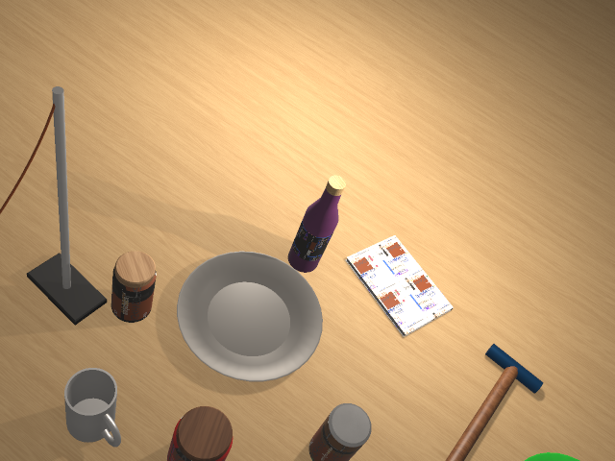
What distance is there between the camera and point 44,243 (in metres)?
1.18

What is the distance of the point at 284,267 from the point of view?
125.1 cm

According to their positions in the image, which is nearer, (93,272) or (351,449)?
(351,449)

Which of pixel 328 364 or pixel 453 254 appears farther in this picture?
pixel 453 254

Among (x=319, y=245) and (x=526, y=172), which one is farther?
(x=526, y=172)

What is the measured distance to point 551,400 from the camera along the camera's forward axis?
1253 mm

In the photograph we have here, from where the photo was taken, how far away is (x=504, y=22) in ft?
6.51

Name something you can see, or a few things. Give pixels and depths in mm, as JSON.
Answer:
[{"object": "bottle", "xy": [317, 228], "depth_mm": 1173}, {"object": "jar", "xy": [201, 436], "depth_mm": 929}]

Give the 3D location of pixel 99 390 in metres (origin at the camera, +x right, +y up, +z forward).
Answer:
(-0.310, -0.239, 1.014)

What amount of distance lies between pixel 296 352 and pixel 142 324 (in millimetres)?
263

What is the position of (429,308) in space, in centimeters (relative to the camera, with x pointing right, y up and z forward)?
(23.1, -14.9, 129.2)

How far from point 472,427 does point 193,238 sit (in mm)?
596

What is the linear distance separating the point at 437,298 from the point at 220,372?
45.7 centimetres

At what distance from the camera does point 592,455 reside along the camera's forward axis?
1.21 meters

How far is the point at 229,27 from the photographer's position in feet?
5.42

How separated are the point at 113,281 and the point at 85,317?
0.10 meters

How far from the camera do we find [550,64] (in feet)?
6.28

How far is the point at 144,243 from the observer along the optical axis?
123.0 cm
